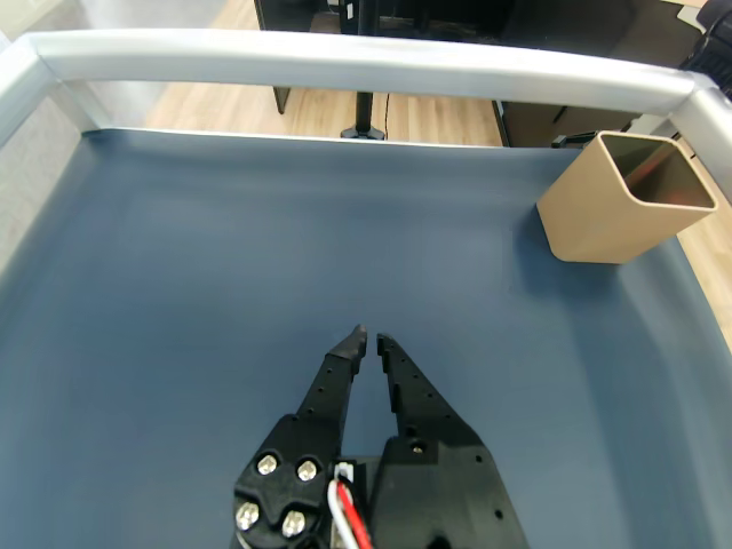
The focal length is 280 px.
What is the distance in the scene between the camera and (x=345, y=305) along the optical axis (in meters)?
0.250

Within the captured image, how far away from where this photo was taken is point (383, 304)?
0.253m

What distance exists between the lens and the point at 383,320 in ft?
0.806
